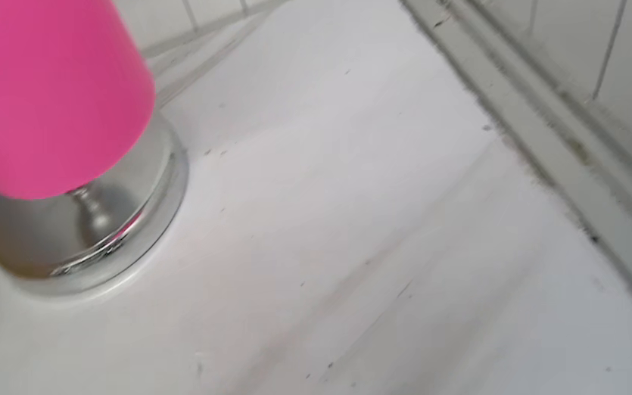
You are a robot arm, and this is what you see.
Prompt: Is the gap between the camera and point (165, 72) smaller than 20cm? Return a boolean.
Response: False

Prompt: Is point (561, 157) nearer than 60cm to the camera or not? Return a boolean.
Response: True

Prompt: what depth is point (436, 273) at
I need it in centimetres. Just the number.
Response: 28.9

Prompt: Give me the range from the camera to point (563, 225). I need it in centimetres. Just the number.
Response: 29.5

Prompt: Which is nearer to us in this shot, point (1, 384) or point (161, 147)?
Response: point (1, 384)

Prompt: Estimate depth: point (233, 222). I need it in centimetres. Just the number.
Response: 33.1

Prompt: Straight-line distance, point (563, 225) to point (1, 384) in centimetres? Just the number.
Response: 33.4

